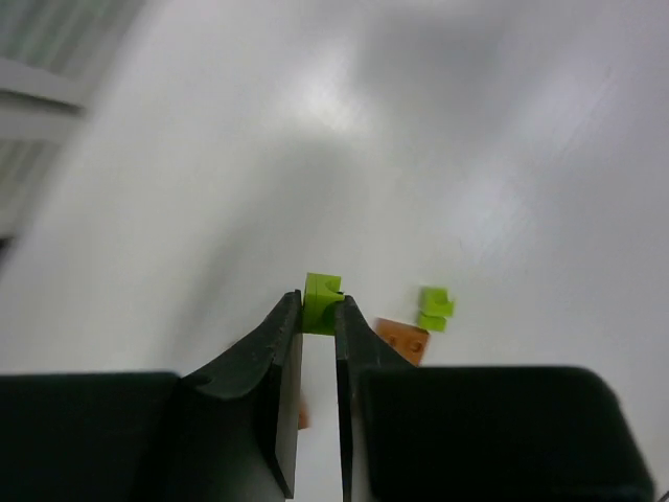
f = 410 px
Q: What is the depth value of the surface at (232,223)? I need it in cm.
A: 23.1
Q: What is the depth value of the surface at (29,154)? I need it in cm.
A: 18.3
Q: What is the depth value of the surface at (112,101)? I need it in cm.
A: 21.3
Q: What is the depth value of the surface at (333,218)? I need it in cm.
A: 23.4
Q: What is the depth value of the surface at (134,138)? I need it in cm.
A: 21.8
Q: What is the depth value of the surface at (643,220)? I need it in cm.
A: 24.6
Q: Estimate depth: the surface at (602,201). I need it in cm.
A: 24.2
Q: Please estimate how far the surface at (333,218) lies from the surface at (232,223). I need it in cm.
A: 5.7
